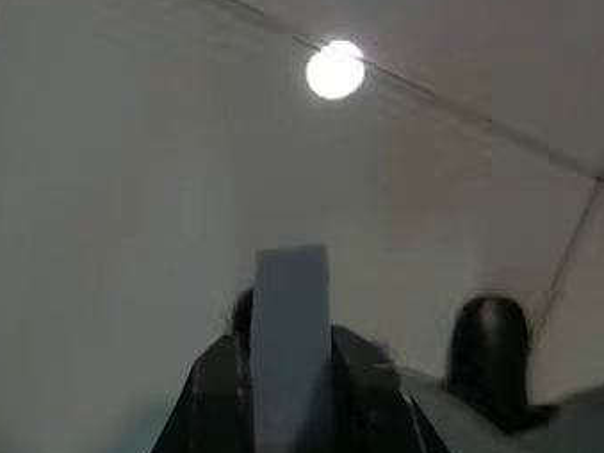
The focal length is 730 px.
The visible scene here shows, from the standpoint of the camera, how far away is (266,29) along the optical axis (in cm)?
66.4

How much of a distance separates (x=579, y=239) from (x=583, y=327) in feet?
0.27

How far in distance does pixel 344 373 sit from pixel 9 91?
0.61 m

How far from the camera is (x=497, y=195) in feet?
2.32

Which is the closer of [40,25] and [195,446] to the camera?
[195,446]

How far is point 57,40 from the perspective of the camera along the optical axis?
632 mm

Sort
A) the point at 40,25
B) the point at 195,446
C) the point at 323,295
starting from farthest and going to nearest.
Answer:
the point at 40,25 > the point at 323,295 > the point at 195,446

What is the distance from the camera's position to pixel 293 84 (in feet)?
2.21

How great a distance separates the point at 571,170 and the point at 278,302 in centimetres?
66.7

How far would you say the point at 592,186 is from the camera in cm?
72.6

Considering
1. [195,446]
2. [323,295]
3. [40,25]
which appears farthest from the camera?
[40,25]

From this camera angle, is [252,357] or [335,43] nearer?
[252,357]

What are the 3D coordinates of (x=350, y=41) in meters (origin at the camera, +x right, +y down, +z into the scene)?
(0.042, -0.167, 0.681)

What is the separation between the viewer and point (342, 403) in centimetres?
9.3

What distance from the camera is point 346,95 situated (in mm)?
681

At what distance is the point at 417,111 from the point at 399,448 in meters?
0.63

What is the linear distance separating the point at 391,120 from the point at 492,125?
0.315 feet

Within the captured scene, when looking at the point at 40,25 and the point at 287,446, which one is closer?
the point at 287,446

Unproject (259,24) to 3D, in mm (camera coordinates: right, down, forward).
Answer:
(-39, -181, 663)

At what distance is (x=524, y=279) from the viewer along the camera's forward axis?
712 millimetres

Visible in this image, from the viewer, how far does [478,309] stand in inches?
27.29

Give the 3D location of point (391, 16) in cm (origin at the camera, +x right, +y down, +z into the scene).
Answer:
(7.9, -19.0, 68.8)

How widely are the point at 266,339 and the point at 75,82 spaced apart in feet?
1.92
